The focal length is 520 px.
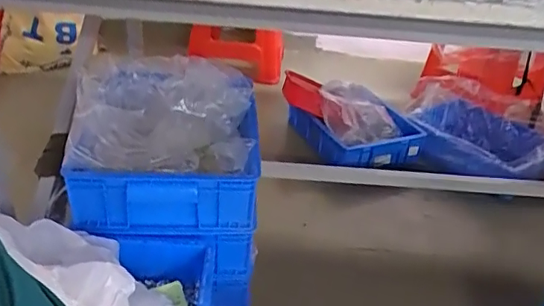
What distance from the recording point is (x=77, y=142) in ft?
2.509

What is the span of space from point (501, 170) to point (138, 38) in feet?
3.689

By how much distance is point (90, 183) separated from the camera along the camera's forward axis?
0.763m

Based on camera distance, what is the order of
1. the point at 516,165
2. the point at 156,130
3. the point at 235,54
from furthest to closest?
the point at 235,54
the point at 516,165
the point at 156,130

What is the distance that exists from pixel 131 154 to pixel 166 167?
0.204ft

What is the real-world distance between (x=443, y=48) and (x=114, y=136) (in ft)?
4.418

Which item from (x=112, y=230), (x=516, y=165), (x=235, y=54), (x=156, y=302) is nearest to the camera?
(x=156, y=302)

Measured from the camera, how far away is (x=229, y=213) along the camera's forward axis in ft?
2.679

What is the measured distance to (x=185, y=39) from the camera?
6.021 ft

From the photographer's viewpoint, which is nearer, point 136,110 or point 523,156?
point 136,110

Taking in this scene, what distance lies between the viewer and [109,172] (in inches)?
30.23

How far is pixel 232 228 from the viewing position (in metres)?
0.831

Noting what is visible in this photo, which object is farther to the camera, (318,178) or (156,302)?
(318,178)

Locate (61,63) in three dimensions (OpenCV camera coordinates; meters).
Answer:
(-0.745, -0.315, 1.827)

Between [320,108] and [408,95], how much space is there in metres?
0.605

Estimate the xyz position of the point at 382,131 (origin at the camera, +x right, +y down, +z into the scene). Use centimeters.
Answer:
(34.0, -6.5, 158.5)

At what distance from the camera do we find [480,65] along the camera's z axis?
1.974m

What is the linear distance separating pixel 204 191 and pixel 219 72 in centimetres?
30.5

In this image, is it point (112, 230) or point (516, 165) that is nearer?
point (112, 230)

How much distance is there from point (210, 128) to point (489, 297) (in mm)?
876

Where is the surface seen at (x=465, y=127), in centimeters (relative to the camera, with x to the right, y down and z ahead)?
(69.1, -9.2, 184.6)

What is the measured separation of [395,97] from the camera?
2.030 metres

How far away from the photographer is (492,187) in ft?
4.390
